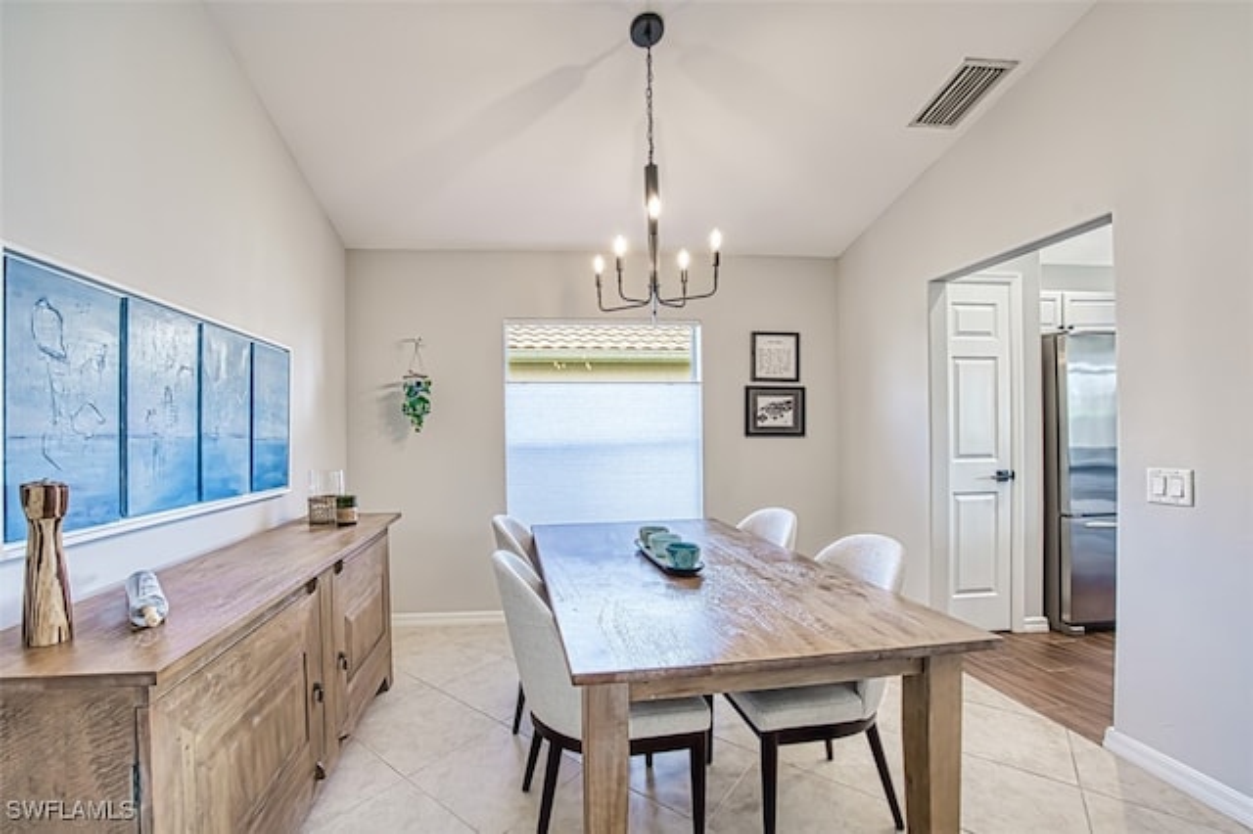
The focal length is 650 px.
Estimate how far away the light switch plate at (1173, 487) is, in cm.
231.2
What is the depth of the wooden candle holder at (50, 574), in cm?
129.9
